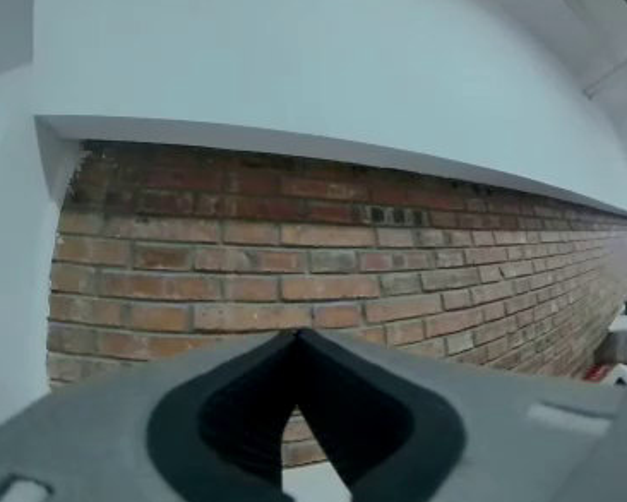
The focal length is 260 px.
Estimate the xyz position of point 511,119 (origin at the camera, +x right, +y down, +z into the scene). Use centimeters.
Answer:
(77.1, -47.4, 77.9)

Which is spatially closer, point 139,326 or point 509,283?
point 139,326

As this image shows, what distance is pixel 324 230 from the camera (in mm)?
594

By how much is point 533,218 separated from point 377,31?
99.6 cm

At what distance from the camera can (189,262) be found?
0.483 metres

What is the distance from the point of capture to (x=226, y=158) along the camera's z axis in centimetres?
53.8

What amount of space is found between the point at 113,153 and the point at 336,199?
531mm

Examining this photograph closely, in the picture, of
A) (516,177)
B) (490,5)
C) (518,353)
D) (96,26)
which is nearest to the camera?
(96,26)

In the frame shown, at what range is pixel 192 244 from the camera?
0.492 metres

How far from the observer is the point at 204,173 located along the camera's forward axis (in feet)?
1.695

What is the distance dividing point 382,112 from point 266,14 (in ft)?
1.257

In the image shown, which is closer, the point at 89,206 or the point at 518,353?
the point at 89,206

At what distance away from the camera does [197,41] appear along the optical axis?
39.5 cm

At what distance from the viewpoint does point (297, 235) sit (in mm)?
569

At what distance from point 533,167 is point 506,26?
148.6 cm

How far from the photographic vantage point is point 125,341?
0.417 metres

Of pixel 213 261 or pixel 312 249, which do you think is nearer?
pixel 213 261

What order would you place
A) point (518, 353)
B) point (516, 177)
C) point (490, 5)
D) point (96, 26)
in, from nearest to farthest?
point (96, 26)
point (516, 177)
point (518, 353)
point (490, 5)

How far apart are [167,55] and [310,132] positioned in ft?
1.087

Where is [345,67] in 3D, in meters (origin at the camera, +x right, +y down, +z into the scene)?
(0.081, -0.430, 0.516)

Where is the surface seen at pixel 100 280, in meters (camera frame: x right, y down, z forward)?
(-0.409, 0.070, 0.415)

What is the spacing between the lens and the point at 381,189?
67.0 cm

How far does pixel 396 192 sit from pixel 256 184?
383mm
